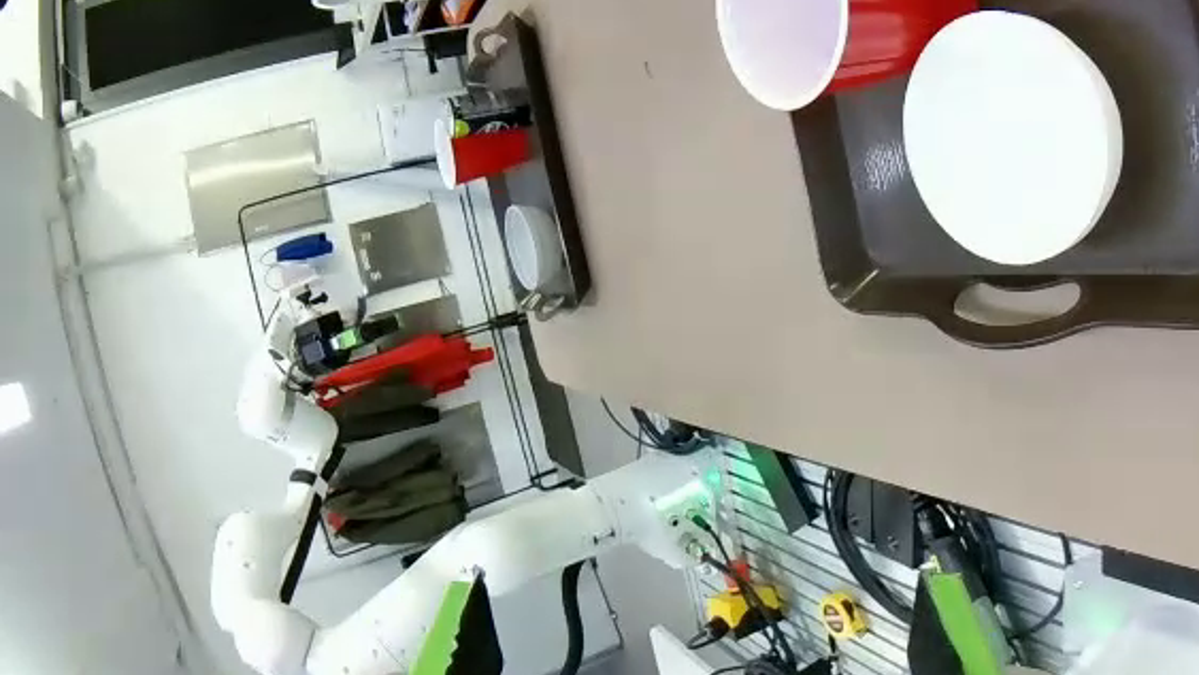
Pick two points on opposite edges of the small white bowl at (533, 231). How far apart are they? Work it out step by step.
Actual span ≈ 10.7 cm
Edges: (525, 207), (542, 288)
Span in pixels = sqrt((542 - 525)^2 + (288 - 207)^2) = 83 px
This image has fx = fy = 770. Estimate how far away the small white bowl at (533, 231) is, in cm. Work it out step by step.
Depth = focal length * actual span / span in pixels = 770 * 10.7 / 83 = 99.3 cm
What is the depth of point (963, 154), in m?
0.334
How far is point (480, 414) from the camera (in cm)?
455.2
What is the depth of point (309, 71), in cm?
382.2
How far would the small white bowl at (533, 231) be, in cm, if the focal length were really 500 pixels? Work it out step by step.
Depth = focal length * actual span / span in pixels = 500 * 10.7 / 83 = 64.5 cm
